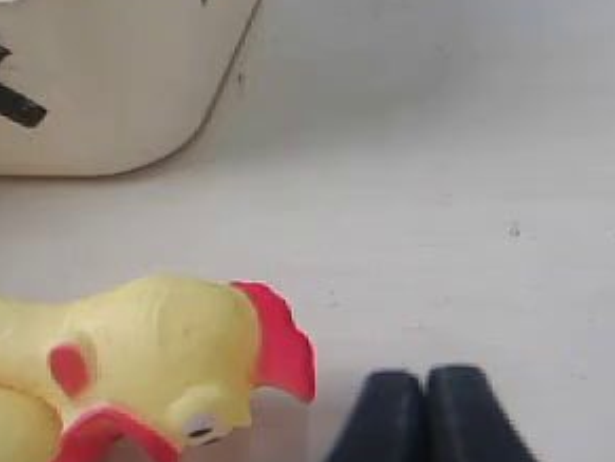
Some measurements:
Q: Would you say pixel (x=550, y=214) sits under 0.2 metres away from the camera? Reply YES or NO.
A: NO.
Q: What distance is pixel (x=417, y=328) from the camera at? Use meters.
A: 0.373 metres.
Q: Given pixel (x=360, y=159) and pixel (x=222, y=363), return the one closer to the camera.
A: Pixel (x=222, y=363).
